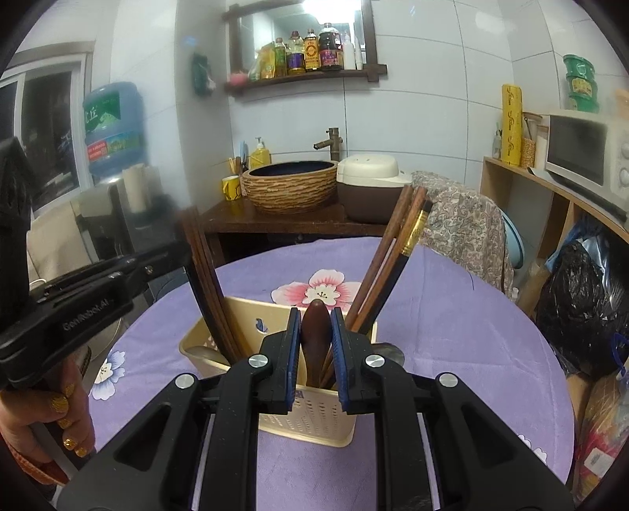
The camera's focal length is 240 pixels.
I need to know: is the spot at (288, 206) over 48 centimetres from the camera?
yes
Who is nearer to the camera, the spot at (120, 357) or the spot at (253, 333)?
the spot at (253, 333)
Checking: how far is the spot at (270, 147) from my camera right now? I need it in centimetres. A rough figure will do. Don't use digits.
one hundred ten centimetres
From this vantage point, how far off is the spot at (370, 135)? I need it in centimetres. A rough figure will do. Don't use digits.
ninety-nine centimetres
Range to the spot at (208, 135)? I need it in centimetres. A rough figure will do. Don't use digits.
ninety-two centimetres
How far does the spot at (148, 79) lie from the point of view of this shot? I need it in centimetres. A rough figure will do. Don't use digits.
sixty-two centimetres
